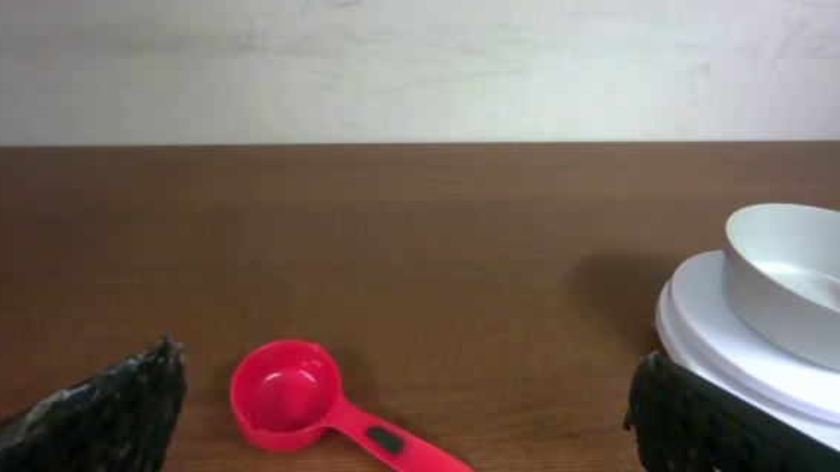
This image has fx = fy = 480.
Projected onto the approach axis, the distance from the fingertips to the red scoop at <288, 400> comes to 13 centimeters.
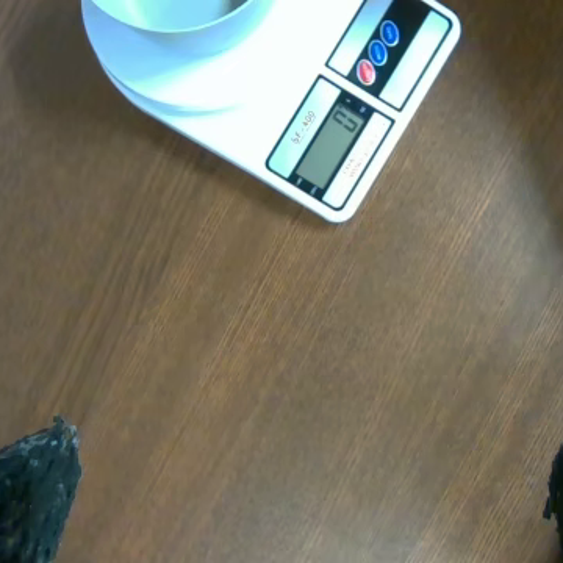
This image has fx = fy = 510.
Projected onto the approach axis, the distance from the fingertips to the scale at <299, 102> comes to 26 centimeters.
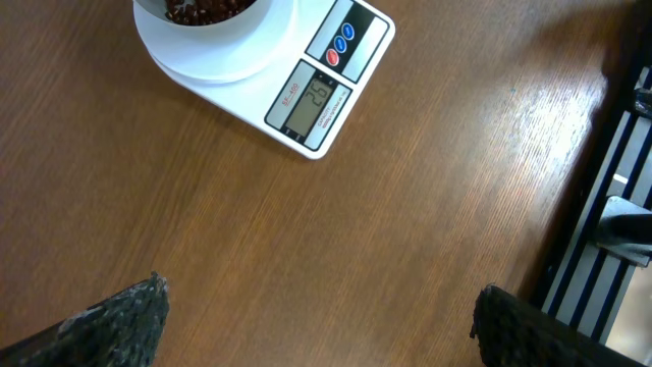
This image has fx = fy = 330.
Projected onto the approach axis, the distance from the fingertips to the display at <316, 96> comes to 23 centimeters.
